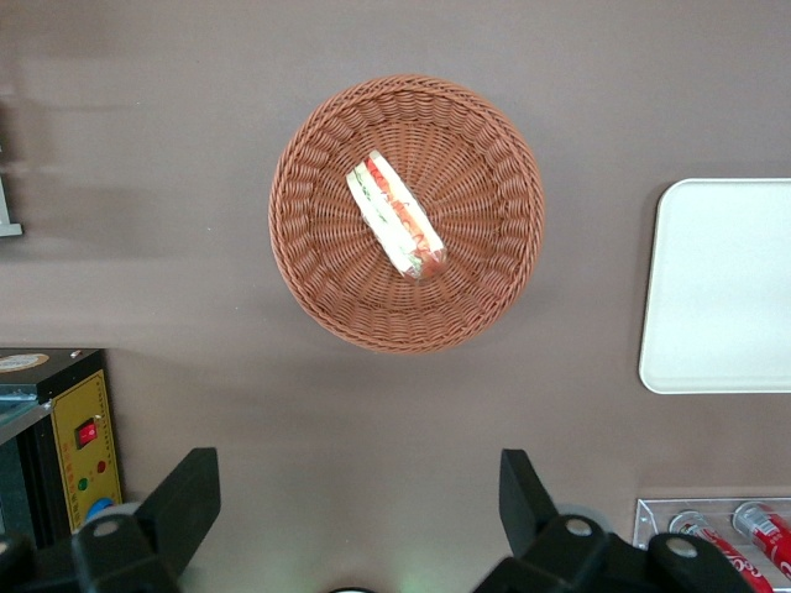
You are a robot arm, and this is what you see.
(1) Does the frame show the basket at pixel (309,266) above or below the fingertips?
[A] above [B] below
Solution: [A] above
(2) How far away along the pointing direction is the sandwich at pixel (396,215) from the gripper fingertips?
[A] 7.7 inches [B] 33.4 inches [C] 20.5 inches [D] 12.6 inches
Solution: [D] 12.6 inches
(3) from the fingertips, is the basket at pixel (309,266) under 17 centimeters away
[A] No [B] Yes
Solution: [A] No
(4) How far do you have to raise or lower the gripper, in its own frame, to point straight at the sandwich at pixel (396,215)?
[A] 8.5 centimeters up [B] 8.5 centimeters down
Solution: [A] 8.5 centimeters up
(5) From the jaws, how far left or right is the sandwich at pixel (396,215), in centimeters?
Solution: 1.1 centimeters to the right
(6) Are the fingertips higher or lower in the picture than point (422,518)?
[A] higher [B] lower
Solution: [A] higher
